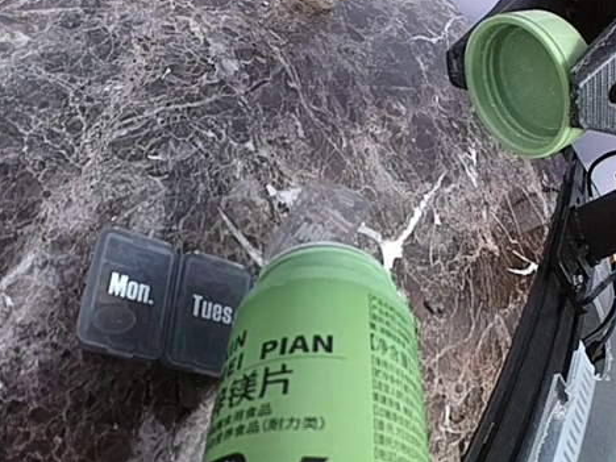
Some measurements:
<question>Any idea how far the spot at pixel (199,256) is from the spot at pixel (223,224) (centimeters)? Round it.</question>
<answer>The distance is about 4 cm.</answer>
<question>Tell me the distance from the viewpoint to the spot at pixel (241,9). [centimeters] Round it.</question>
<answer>Depth: 26 cm.</answer>
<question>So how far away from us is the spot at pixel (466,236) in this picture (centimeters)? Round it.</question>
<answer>Roughly 30 cm from the viewpoint.</answer>
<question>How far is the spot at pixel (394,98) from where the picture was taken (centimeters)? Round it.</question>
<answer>Close to 31 cm.</answer>
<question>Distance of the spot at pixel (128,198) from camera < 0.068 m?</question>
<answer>no</answer>
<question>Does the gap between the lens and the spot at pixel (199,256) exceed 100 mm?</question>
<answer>yes</answer>
